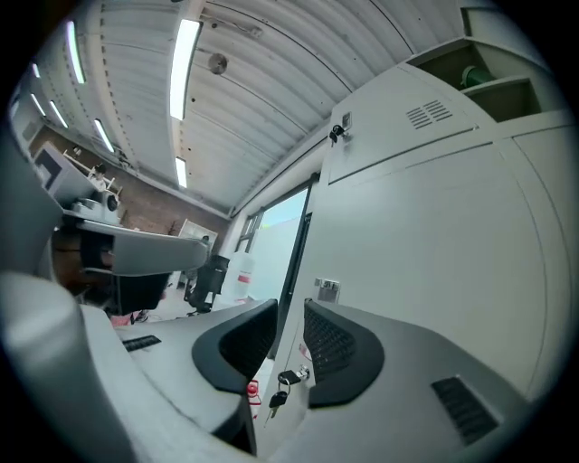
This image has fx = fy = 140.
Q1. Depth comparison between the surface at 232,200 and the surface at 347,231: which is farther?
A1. the surface at 232,200

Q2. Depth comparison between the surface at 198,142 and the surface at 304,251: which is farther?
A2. the surface at 198,142

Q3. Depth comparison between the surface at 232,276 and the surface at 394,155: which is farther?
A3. the surface at 232,276

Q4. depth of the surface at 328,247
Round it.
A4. approx. 19 cm

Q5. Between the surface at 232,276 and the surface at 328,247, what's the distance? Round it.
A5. approx. 124 cm

